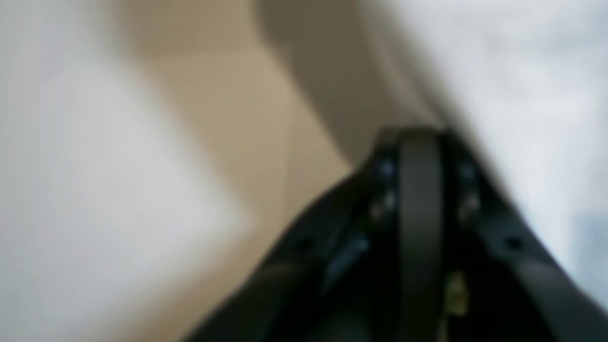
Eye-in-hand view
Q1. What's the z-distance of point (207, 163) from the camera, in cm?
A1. 12.8 cm

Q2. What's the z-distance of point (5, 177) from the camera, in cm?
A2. 13.4 cm

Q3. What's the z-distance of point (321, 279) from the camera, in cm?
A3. 8.1 cm

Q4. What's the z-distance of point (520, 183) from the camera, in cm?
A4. 10.7 cm

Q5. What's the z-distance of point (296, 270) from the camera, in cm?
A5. 8.2 cm

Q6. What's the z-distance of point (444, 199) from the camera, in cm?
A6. 9.8 cm

